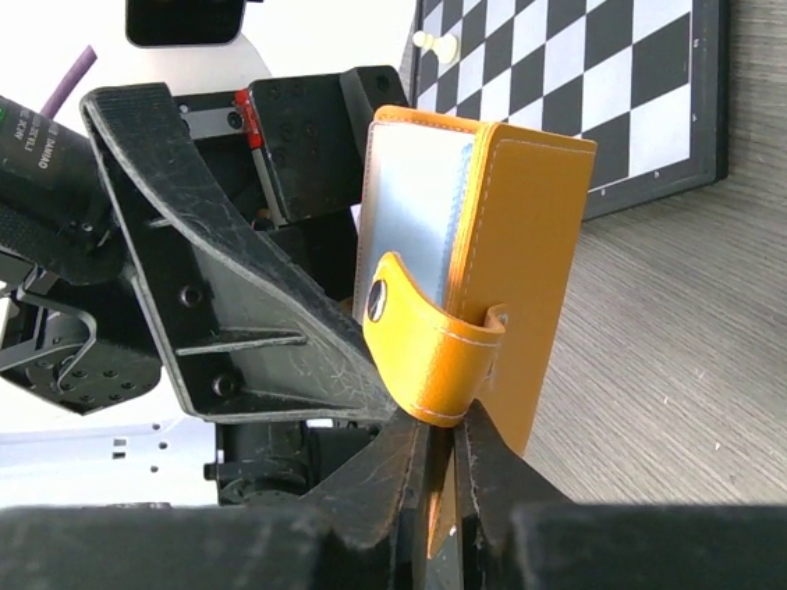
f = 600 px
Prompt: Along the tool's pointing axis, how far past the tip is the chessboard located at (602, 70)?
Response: 9.3 in.

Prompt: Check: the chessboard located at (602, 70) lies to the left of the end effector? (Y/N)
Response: N.

